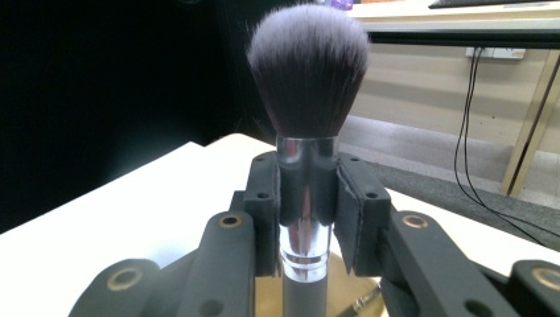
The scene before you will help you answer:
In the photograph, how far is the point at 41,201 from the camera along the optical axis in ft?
3.39

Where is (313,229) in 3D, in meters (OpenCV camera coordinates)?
(0.010, 0.021, 0.086)

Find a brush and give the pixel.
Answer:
(307, 124)

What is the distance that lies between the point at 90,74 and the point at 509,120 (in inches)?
62.35

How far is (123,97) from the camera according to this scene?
113.4 cm

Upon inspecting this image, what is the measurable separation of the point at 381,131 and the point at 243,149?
1.18 m

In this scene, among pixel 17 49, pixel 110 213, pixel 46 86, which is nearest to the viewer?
pixel 110 213

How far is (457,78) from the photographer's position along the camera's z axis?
113.3 centimetres

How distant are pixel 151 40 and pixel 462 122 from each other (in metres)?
1.34

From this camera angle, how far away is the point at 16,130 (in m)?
0.93

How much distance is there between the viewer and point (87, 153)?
3.590 ft

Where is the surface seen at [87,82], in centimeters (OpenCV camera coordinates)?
(-69.8, -27.4, 103.7)

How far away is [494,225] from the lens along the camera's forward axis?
1126 millimetres

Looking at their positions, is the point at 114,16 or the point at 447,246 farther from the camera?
the point at 114,16

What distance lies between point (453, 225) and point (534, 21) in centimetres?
80.3

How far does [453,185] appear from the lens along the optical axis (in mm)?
1343

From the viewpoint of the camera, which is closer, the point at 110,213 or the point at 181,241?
the point at 181,241

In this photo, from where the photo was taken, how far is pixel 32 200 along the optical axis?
39.87 inches
